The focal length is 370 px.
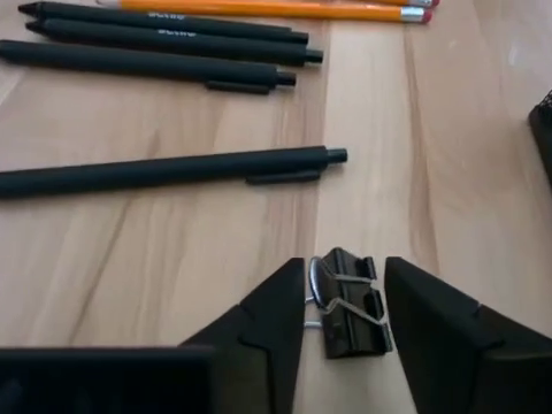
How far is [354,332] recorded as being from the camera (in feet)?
0.38

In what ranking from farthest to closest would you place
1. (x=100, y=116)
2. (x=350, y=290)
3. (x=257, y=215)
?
1. (x=100, y=116)
2. (x=257, y=215)
3. (x=350, y=290)

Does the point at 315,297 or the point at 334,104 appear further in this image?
the point at 334,104

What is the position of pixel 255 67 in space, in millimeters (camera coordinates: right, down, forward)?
(-9, -67, 179)

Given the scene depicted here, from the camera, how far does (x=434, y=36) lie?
0.21 meters

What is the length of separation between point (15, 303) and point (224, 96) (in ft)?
0.38

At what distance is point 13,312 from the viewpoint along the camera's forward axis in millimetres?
123

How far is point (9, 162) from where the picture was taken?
0.502ft

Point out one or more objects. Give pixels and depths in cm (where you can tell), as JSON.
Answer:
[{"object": "orange pencils", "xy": [271, 9]}, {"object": "small black clip", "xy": [349, 313], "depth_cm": 11.8}]

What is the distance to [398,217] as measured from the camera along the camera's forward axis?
14.6 centimetres

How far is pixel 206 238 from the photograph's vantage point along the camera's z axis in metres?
0.14

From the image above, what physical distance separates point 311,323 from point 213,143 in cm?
8.6

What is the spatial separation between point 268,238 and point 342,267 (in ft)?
0.10

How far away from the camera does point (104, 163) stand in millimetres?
147

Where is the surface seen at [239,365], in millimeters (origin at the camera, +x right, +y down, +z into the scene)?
(-4, 19, 46)

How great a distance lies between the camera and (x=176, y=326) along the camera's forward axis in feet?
0.40

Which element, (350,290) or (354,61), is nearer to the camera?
(350,290)

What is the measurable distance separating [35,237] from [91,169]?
0.099 ft
